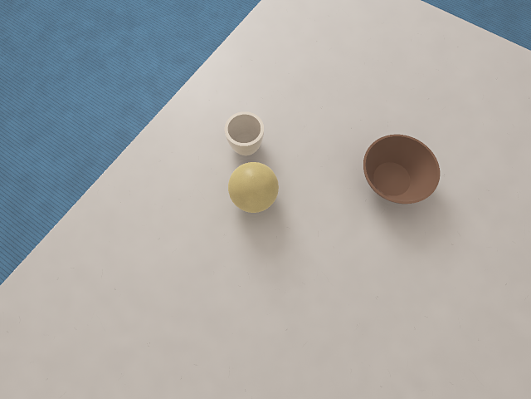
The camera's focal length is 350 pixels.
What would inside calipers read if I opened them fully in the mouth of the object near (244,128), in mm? 39
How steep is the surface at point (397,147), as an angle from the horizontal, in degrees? 59
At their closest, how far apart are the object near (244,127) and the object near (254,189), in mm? 20
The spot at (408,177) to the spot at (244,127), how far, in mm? 213
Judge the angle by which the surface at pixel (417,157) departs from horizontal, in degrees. 59
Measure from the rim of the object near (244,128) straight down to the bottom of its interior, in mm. 34
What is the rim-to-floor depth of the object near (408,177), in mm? 32
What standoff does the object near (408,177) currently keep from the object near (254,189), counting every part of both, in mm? 99
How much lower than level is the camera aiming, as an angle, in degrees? 70
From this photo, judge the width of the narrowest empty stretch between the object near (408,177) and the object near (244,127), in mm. 121
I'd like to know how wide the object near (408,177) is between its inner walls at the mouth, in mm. 82
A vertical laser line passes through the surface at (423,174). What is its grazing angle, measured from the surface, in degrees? 32
